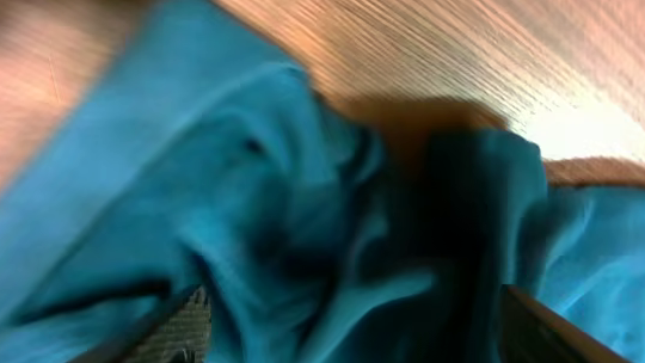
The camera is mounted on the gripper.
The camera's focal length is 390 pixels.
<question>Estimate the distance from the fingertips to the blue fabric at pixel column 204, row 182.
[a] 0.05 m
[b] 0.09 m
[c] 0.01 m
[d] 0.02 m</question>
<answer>b</answer>
